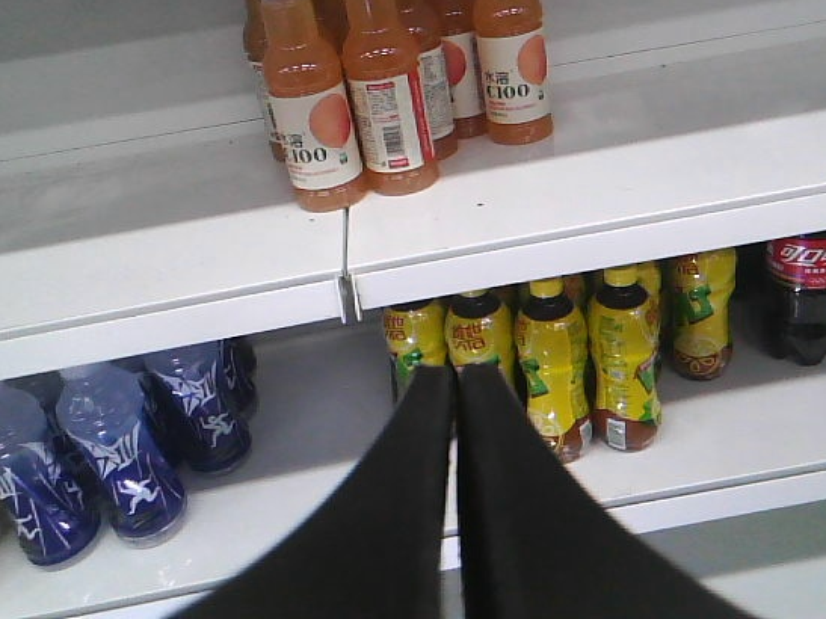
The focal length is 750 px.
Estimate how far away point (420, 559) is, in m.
0.067
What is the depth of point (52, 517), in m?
0.701
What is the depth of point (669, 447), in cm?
74.7
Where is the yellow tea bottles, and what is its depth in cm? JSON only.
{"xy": [579, 355], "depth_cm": 69.8}
